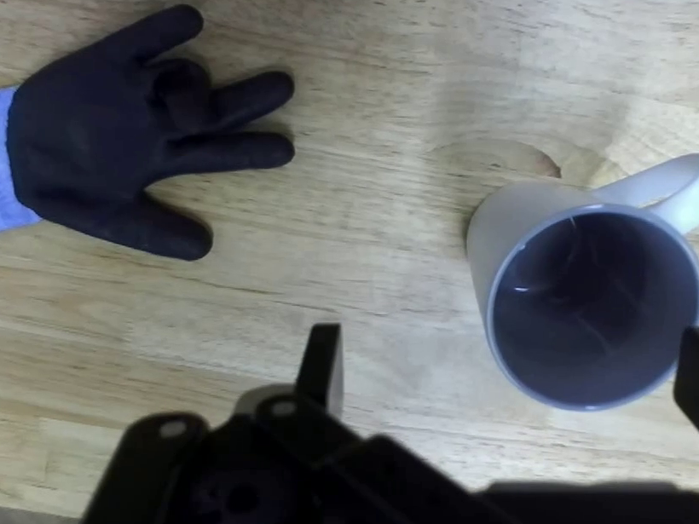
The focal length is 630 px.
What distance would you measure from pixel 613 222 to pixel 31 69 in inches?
12.28

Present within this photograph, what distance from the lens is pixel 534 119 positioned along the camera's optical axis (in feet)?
1.108

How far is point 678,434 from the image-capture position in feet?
1.246

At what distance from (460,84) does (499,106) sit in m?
0.025

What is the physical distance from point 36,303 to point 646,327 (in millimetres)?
336

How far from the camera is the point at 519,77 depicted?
0.333 metres

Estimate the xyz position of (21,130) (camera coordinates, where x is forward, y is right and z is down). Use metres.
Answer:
(0.344, -0.171, -0.069)

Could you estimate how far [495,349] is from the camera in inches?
9.35

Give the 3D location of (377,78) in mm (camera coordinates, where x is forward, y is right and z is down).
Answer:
(338, 15, -99)

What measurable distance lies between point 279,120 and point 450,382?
0.185 m

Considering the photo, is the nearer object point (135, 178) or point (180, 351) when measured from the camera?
point (135, 178)

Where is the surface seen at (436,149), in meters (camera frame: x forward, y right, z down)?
(0.345, 0.049, -0.062)

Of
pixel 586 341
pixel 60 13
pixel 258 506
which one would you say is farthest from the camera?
pixel 60 13

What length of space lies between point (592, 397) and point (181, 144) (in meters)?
0.239

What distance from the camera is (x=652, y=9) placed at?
0.319 m

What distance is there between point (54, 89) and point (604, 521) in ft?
1.100

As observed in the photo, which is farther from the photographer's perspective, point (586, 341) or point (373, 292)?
point (373, 292)

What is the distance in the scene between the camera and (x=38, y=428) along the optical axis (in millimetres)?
407

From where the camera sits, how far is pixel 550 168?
1.127ft

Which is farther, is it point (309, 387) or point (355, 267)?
point (355, 267)

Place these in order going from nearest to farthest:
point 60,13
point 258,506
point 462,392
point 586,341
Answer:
point 258,506 → point 586,341 → point 60,13 → point 462,392

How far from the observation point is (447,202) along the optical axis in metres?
0.352

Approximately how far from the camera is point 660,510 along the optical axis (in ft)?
0.289
